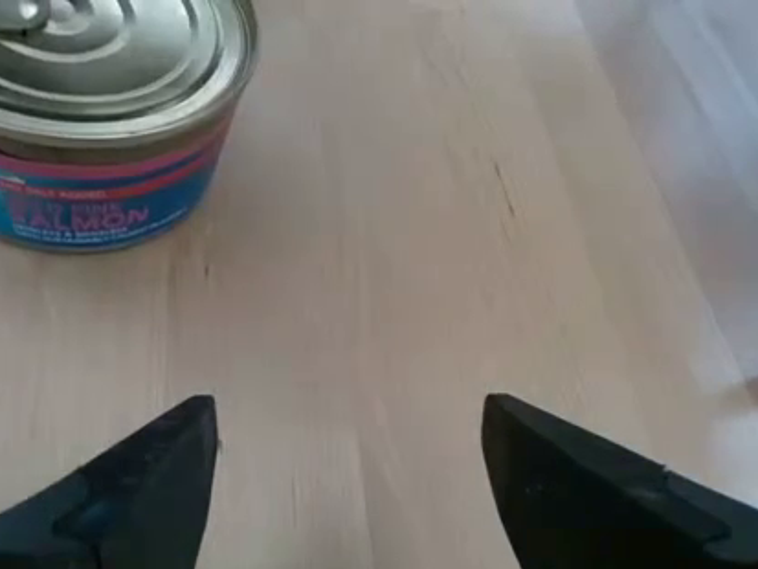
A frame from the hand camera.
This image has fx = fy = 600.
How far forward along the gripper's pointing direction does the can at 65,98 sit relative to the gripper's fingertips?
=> About 3.5 cm.
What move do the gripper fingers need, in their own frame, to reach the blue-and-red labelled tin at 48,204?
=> Left by 6.5 cm, up by 3.5 cm and forward by 3.8 cm.
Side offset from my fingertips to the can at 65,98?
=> Left by 5.7 cm.
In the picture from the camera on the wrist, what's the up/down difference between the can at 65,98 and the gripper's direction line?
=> Up by 5.7 cm.
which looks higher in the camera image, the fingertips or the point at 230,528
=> The fingertips.
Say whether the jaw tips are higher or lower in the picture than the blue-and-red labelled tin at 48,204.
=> Lower.
